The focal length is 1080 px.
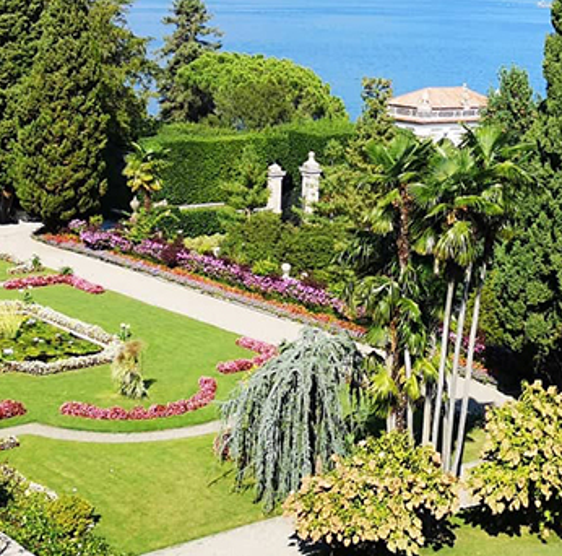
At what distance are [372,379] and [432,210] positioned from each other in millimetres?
3062

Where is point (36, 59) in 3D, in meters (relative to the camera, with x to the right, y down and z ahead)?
(-8.34, -7.51, 37.65)

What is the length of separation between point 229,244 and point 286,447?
16922 millimetres

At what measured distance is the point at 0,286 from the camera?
31363mm

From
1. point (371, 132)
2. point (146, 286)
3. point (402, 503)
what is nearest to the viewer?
point (402, 503)

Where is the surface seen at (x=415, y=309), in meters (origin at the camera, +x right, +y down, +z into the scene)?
(1.93, 0.46, 15.64)

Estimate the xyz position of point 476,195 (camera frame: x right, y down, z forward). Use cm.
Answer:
(279, -116, 1525)

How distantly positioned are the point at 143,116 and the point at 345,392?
3267 cm

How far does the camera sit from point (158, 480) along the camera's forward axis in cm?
1851

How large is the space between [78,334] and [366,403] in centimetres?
1033

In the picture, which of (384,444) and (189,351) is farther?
(189,351)

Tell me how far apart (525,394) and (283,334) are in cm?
1179

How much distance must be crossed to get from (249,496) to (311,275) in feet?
46.1

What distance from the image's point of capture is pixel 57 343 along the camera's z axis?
84.0ft

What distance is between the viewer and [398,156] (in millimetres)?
15298

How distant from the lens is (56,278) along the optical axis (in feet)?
105

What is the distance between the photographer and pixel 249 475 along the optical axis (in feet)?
59.5

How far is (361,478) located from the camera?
50.2 feet

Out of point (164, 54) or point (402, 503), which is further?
point (164, 54)

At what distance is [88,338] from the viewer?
26.2m

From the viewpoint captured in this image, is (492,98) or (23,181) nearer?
(492,98)

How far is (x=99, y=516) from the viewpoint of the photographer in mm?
16254

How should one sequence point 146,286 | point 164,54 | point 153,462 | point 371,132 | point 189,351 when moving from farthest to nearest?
1. point 164,54
2. point 371,132
3. point 146,286
4. point 189,351
5. point 153,462
